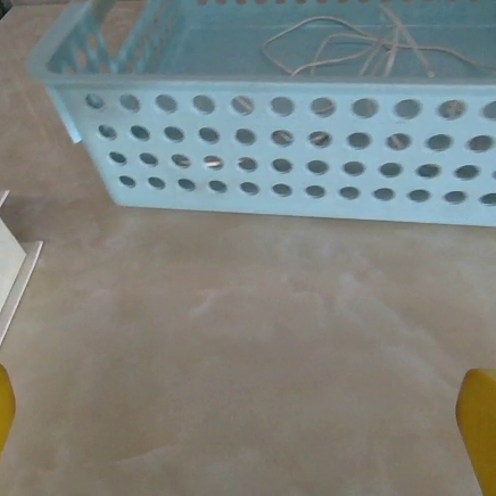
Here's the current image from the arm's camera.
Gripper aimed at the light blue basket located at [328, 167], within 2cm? nope
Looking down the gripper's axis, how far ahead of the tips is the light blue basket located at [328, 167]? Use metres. approximately 0.109m
